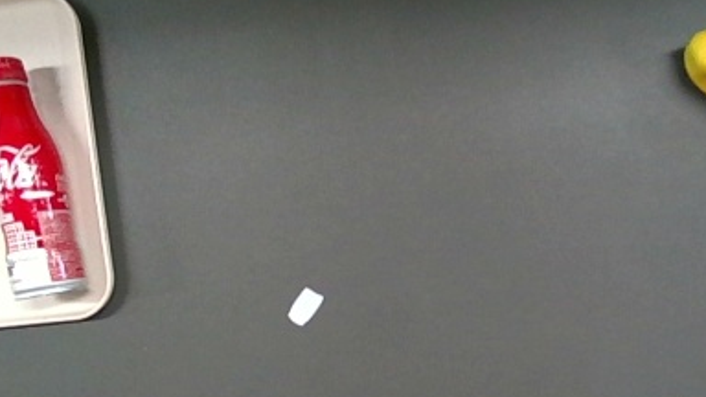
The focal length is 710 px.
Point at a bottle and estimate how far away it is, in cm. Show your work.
Pixel: (28, 181)
Opposite edges: (3, 57), (50, 293)
Span in the image = √((50 − 3)² + (293 − 57)²) = 241 px
True span ≈ 18.6 cm
Depth = focal length × true span ÷ span in the image = 710 × 18.6 ÷ 241 = 54.8 cm
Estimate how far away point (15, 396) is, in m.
0.591
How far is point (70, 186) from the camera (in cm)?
57.9
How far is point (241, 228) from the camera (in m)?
0.570
